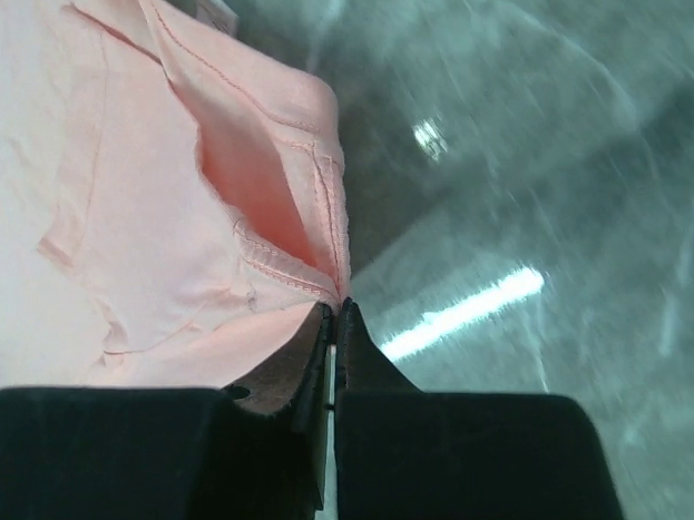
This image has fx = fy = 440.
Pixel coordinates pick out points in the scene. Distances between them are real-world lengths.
The Euclidean distance from point (138, 221) to point (222, 323) measures 82mm.
Point (40, 95) appears at a camera distance of 264mm.
The range from the camera to point (162, 368) is 292mm.
Of point (198, 94) and point (222, 323), nearest the camera position is point (198, 94).
In the real scene, point (7, 92) and point (198, 94) are separated by 170mm, point to point.
Point (408, 316) and point (40, 95) sit about 255mm from each other.
In this photo, of point (7, 92) and point (408, 316), the more distant one is point (7, 92).
